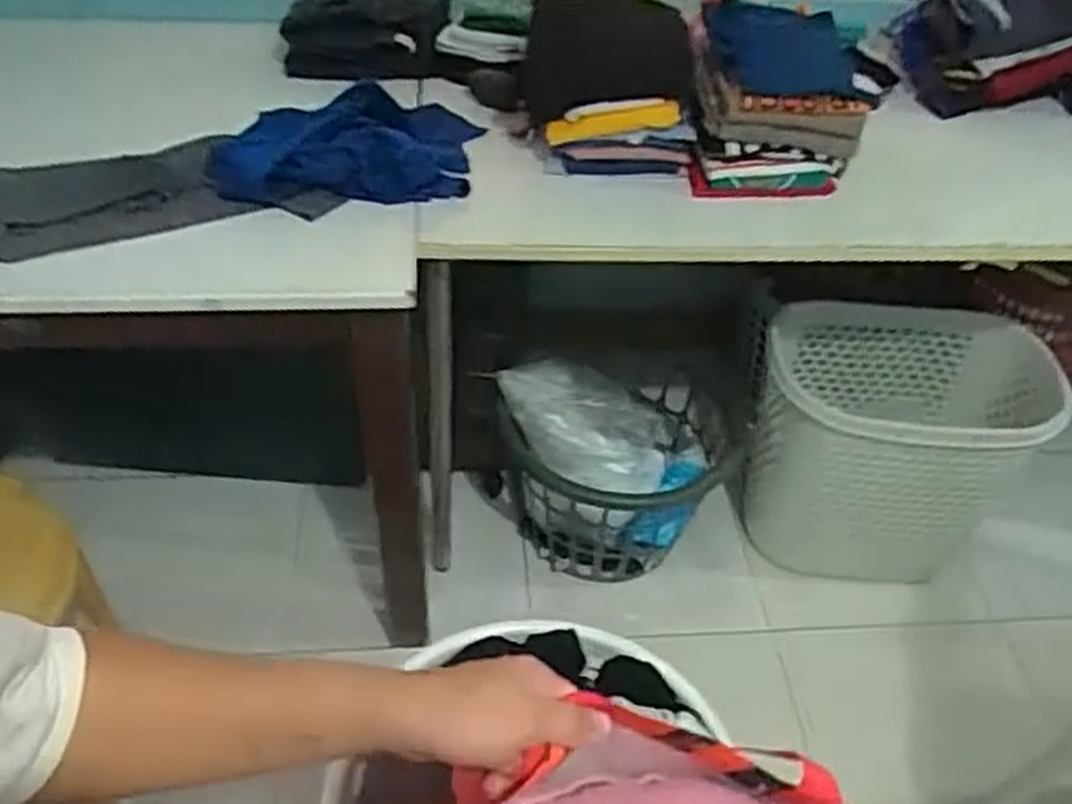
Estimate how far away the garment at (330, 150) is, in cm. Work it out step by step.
Edges: (209, 157), (468, 157)
Physical span ≈ 33.8 cm
Apparent span = 468 - 209 = 259 px
Focal length ≈ 930 px
Depth = focal length * physical span / apparent span = 930 * 33.8 / 259 = 121.4 cm
